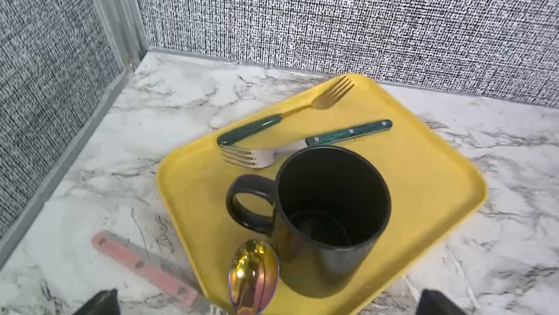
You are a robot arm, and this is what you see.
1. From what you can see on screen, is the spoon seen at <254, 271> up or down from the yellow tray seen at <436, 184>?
down
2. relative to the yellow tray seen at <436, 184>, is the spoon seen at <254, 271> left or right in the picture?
left
